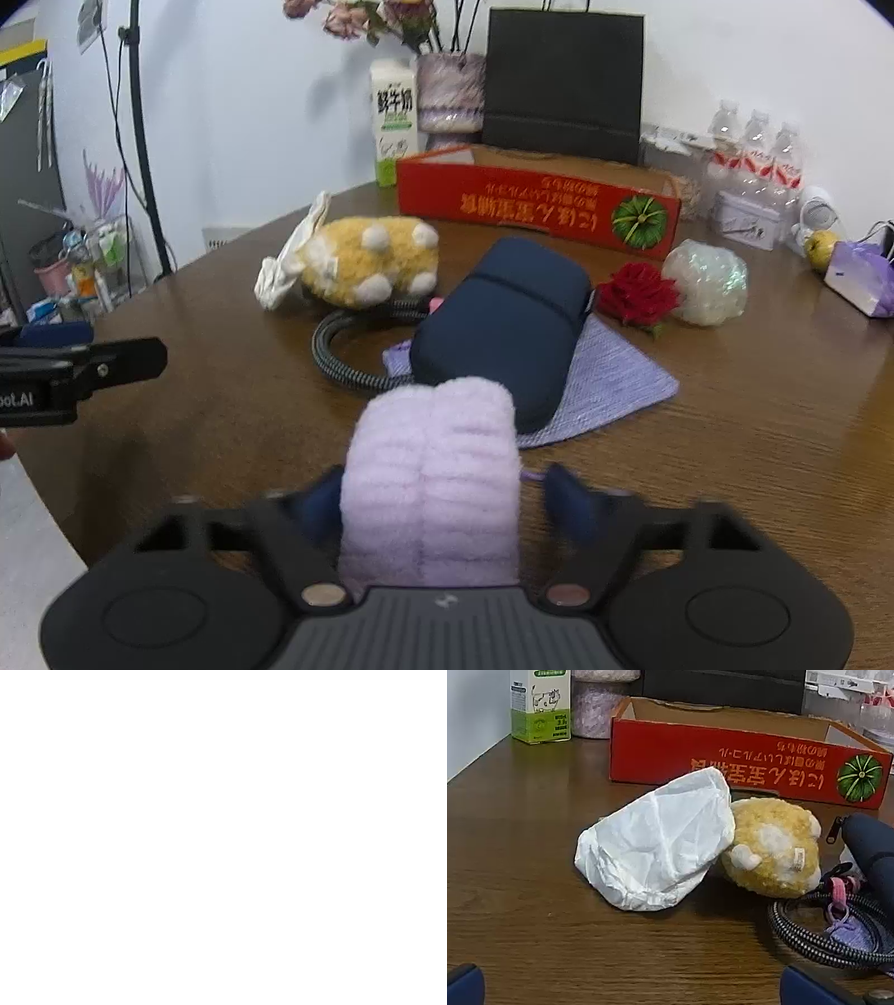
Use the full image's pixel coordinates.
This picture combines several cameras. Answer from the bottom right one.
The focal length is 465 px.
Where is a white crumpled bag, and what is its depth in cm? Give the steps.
Pixel: (654, 840)
Opposite edges: (593, 887), (731, 810)
Apparent size = sqrt((731 - 593)^2 + (887 - 810)^2) = 158 px
Real size: about 9.6 cm
Distance from the camera = focal length * real size / apparent size = 465 * 9.6 / 158 = 28.3 cm
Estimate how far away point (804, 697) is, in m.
0.683
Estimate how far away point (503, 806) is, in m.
0.429
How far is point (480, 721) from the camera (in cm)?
82.0
